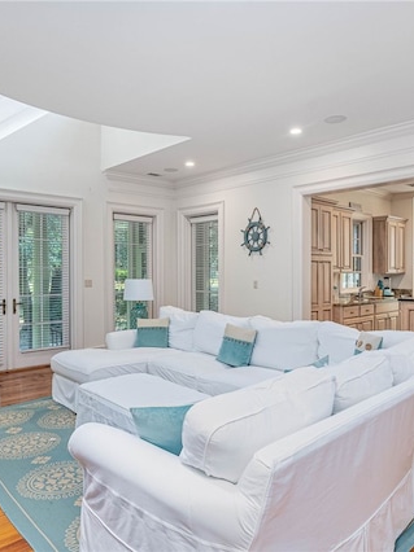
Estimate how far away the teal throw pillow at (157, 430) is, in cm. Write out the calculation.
Opposite edges: (130, 408), (190, 408)
Real size ≈ 24.1 cm
Size in pixels = 190 − 130 = 60 px
Focal length ≈ 420 px
Distance from the camera = focal length × real size ÷ size in pixels = 420 × 24.1 ÷ 60 = 168.7 cm
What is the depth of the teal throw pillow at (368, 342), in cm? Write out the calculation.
Opposite edges: (355, 343), (382, 343)
Real size ≈ 19.8 cm
Size in pixels = 382 − 355 = 27 px
Distance from the camera = focal length × real size ÷ size in pixels = 420 × 19.8 ÷ 27 = 308.0 cm
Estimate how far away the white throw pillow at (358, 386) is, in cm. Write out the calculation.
Opposite edges: (333, 405), (393, 376)
Real size ≈ 30.8 cm
Size in pixels = √((393 − 333)² + (405 − 376)²) = 67 px
Distance from the camera = focal length × real size ÷ size in pixels = 420 × 30.8 ÷ 67 = 193.1 cm
